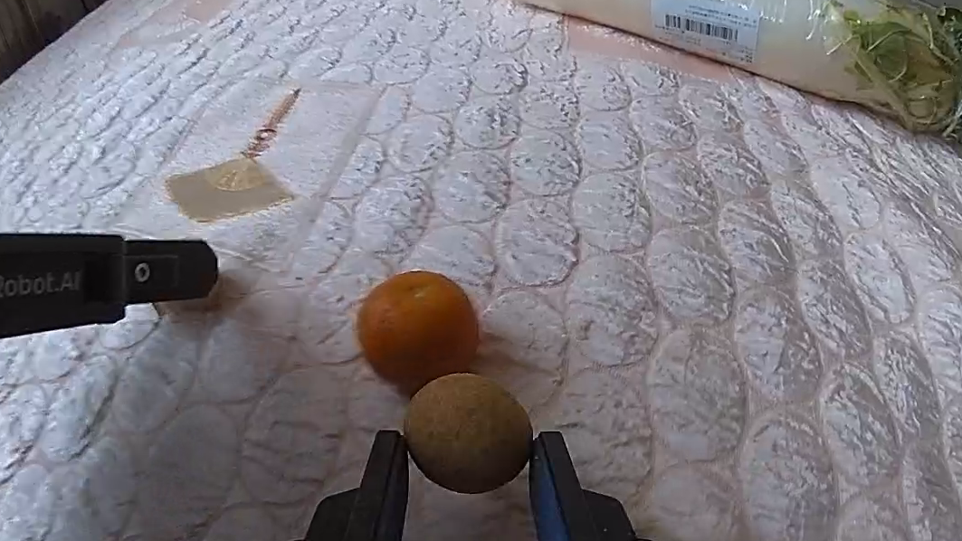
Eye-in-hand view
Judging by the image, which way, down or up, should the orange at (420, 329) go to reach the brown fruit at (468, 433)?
down
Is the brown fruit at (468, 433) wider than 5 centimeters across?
no
